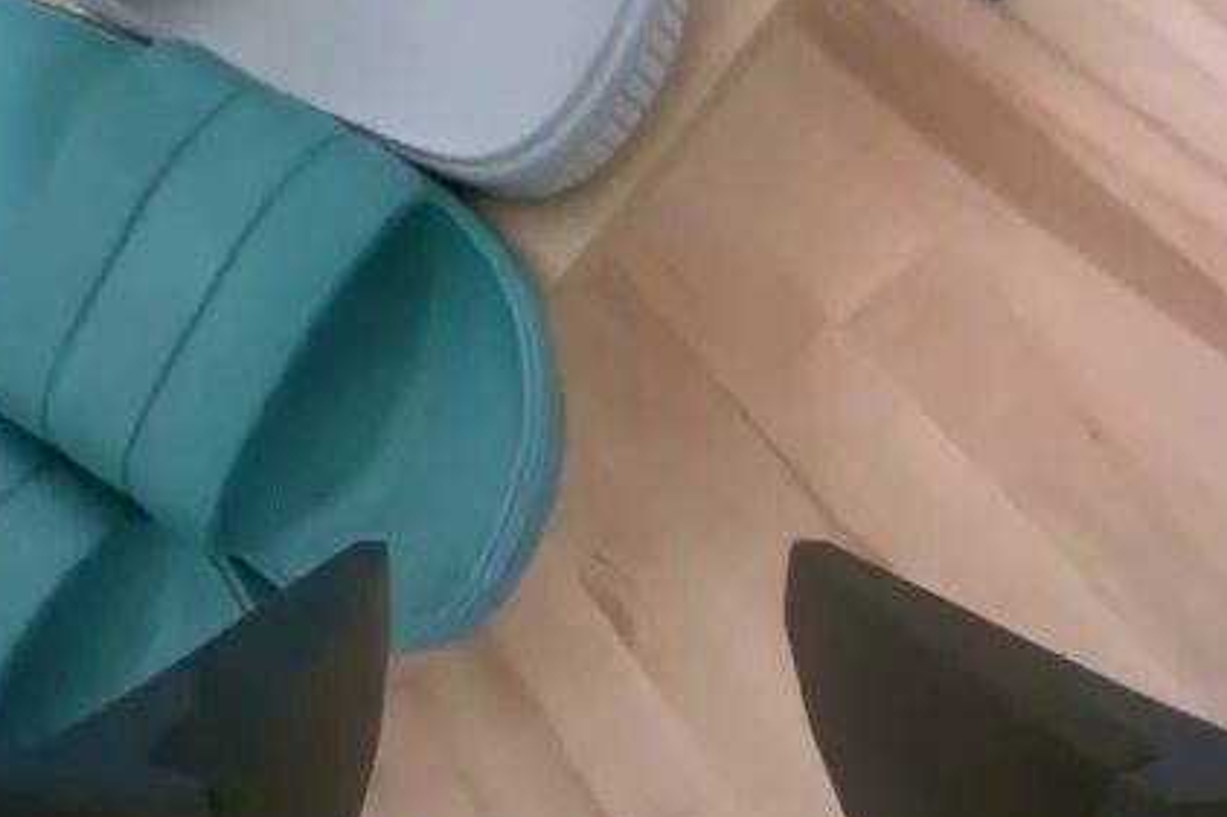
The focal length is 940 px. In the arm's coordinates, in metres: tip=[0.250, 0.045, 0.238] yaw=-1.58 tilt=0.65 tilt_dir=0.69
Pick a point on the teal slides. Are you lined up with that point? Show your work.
Teal slides: pixel (143, 379)
Spot straight below the gripper: (857, 542)
Error right in the picture: about -0.123 m
Error up in the picture: about 0.037 m
Picture right, in the arm's axes = (cos(yaw), sin(yaw)) = (cos(-1.58), sin(-1.58)) = (-0.009, -1.000)
Picture up, in the arm's axes = (-sin(yaw), cos(yaw)) = (1.000, -0.009)
Move = error right * picture right + error up * picture up = -0.123 * (-0.009, -1.000) + 0.037 * (1.000, -0.009) = (0.038, 0.123) m
New position = tip + move = (0.250, 0.045) + (0.038, 0.123) = (0.288, 0.168) m
Length of the move = sqrt(0.038^2 + 0.123^2) = 0.129 m
Lined up (within 0.02 m)? 0.129 >= 0.02, so no
